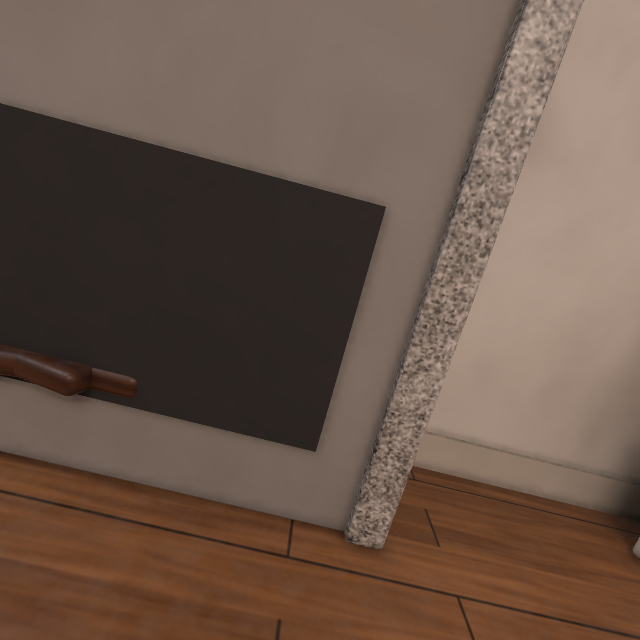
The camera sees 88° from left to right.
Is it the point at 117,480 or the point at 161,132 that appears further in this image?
the point at 117,480

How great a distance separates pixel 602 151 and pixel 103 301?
1.434 metres

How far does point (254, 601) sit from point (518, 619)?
23.82 inches

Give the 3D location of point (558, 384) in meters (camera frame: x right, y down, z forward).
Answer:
(0.842, 0.228, 1.164)

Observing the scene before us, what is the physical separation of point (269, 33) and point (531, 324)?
1102mm

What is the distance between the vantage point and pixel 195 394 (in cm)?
76.8

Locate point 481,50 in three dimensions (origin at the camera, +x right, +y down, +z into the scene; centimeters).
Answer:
(29.9, -49.9, 61.0)

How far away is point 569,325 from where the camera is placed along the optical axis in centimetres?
111.6

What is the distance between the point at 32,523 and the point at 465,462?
1259 mm

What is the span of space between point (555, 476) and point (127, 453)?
143.3 cm

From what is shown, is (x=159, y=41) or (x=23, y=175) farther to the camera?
(x=23, y=175)

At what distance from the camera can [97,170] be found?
664mm

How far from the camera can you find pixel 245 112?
0.643 meters

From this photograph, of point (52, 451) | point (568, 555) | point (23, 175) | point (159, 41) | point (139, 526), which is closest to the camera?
point (159, 41)

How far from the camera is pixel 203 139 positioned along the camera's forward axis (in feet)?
2.150

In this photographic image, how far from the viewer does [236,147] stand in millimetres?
657

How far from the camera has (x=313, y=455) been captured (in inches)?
31.83

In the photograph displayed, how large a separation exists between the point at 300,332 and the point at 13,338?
65.3 cm

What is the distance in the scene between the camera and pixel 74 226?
68.9cm

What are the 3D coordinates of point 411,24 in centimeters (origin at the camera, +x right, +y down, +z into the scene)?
(16.8, -54.1, 60.4)

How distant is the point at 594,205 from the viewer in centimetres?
102.9

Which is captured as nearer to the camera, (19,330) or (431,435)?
(19,330)

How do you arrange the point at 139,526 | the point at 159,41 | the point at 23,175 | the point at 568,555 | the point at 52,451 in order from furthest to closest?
the point at 568,555 > the point at 52,451 > the point at 139,526 > the point at 23,175 > the point at 159,41
